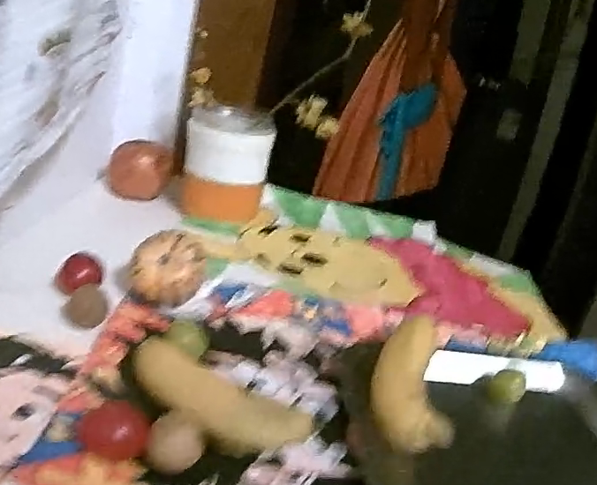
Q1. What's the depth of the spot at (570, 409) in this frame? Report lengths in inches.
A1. Roughly 17.2 in.

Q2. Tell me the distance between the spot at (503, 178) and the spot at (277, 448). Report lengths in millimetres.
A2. About 1946 mm.

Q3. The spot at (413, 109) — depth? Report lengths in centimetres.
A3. Somewhere near 126.2 cm.

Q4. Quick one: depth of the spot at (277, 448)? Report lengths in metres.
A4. Somewhere near 0.334 m.

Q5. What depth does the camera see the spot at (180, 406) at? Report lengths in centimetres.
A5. That's 32.0 cm.

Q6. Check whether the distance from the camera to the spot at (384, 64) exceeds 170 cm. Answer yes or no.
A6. No.

